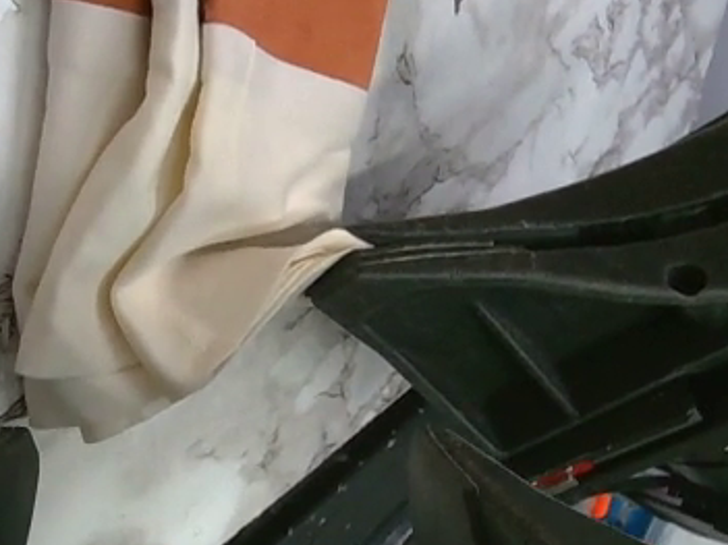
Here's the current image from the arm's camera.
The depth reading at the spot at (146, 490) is 18.5 centimeters.
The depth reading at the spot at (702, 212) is 20.3 centimeters.
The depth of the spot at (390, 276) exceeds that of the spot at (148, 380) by 2.7 centimeters.
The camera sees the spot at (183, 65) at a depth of 13.1 centimeters.
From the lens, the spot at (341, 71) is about 17.7 centimeters away.
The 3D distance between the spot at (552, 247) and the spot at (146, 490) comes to 11.0 centimeters.
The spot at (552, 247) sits 19.5 centimeters from the camera.
